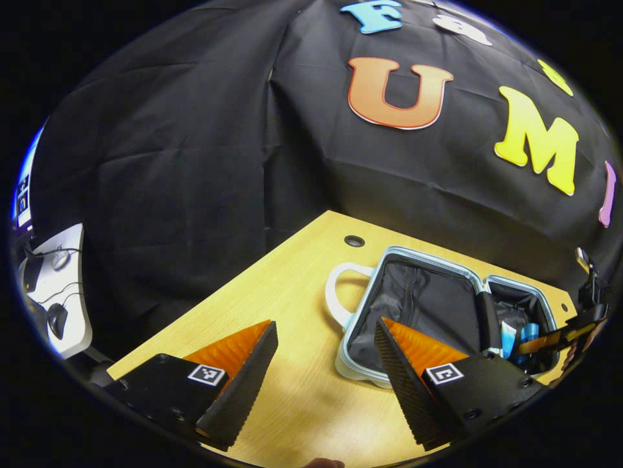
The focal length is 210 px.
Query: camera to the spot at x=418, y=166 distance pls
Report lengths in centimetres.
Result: Roughly 46.7 centimetres.
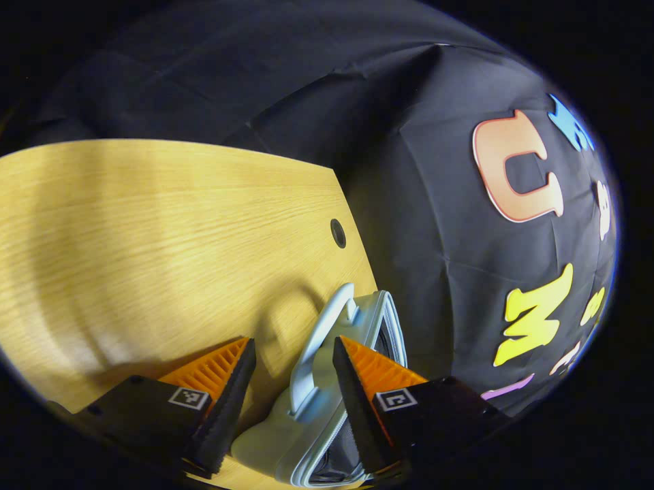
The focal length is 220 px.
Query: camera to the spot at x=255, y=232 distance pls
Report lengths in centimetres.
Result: Roughly 17.1 centimetres.
